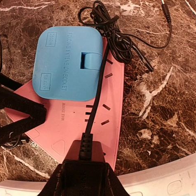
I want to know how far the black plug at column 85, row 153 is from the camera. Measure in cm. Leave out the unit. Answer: 8.5
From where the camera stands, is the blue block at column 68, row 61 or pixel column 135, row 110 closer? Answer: blue block at column 68, row 61
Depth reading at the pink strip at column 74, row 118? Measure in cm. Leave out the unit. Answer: 11.7
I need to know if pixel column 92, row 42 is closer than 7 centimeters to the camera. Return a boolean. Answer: False
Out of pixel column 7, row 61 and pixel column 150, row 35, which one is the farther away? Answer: pixel column 7, row 61
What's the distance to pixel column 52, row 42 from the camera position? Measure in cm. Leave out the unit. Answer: 10.7
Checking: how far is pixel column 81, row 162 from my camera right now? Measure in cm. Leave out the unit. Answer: 7.6
